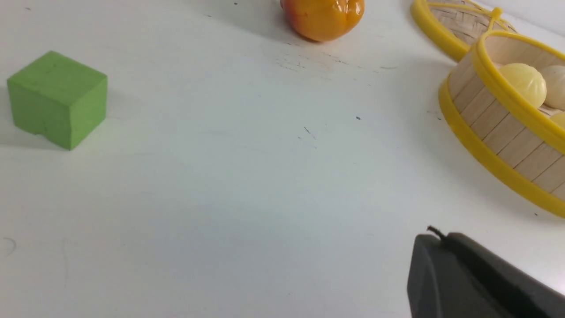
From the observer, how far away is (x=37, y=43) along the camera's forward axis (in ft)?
0.875

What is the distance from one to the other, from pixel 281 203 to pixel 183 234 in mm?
65

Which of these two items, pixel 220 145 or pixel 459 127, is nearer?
pixel 220 145

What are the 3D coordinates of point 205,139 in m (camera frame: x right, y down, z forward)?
(-0.052, -0.016, 0.262)

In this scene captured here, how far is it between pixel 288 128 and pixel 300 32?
137 mm

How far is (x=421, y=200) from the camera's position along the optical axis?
30.1 cm

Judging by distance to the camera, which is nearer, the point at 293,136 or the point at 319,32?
the point at 293,136

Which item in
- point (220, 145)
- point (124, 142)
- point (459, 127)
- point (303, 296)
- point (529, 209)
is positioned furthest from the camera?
point (459, 127)

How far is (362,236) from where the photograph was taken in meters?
0.254

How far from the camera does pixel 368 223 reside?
0.869ft

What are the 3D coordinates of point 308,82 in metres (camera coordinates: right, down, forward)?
(0.022, -0.073, 0.356)

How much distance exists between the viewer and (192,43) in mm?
332

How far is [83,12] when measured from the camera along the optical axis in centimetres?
30.6

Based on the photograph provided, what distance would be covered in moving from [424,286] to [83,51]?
271mm

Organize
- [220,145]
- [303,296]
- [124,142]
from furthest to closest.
[220,145] → [124,142] → [303,296]

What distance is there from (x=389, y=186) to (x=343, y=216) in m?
0.058

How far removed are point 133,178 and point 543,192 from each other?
1.100 feet

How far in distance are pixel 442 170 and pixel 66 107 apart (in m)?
0.281

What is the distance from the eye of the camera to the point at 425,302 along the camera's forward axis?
0.328 feet

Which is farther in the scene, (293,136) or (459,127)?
(459,127)

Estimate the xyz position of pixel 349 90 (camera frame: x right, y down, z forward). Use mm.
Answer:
(61, -69, 373)

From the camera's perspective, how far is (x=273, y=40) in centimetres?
38.4

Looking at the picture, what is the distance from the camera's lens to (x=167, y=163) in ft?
0.782
